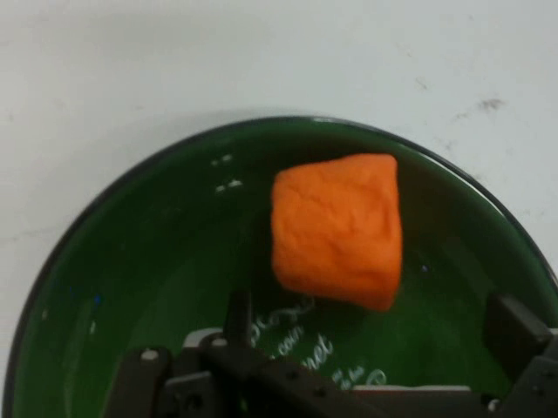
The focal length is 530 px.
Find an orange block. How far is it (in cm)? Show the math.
Position in the image: (336, 221)
Opposite edges: (336, 159), (336, 299)
Apparent size = 299 - 159 = 140 px
True size ≈ 5.2 cm
Depth = focal length × true size / apparent size = 530 × 5.2 / 140 = 19.7 cm
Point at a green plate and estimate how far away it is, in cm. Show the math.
Position in the image: (146, 267)
Opposite edges: (39, 276), (536, 247)
Apparent size = √((536 - 39)² + (276 - 247)²) = 498 px
True size ≈ 20.1 cm
Depth = focal length × true size / apparent size = 530 × 20.1 / 498 = 21.4 cm
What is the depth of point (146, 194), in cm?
22.9
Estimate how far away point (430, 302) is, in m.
0.231
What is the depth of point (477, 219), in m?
0.221
